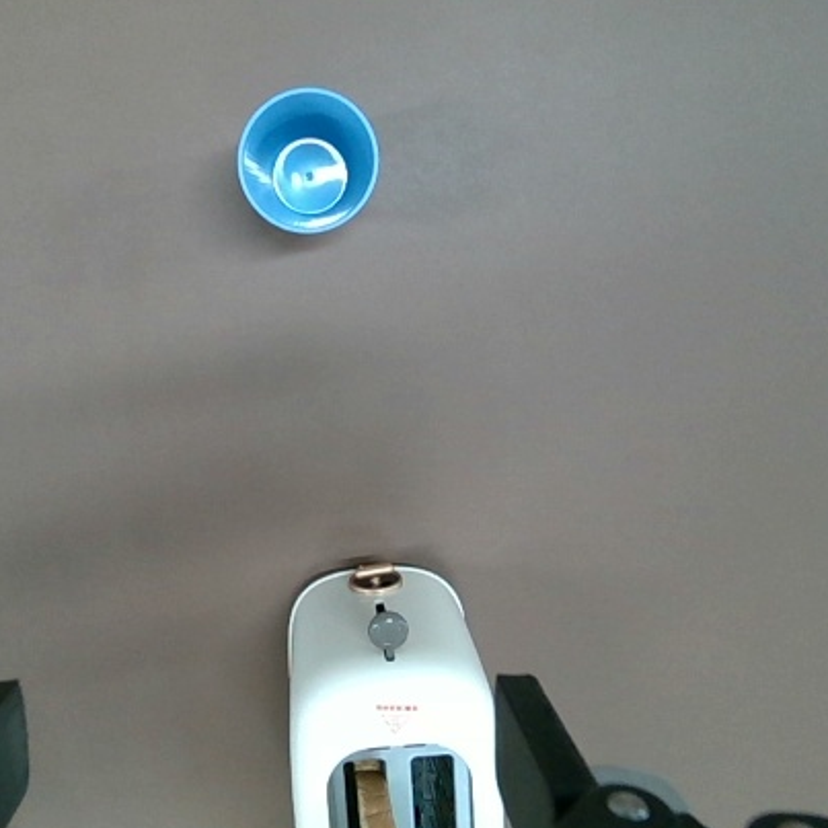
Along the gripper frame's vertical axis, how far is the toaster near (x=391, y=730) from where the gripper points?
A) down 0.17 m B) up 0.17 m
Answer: A
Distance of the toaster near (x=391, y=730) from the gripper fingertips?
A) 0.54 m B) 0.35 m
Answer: B
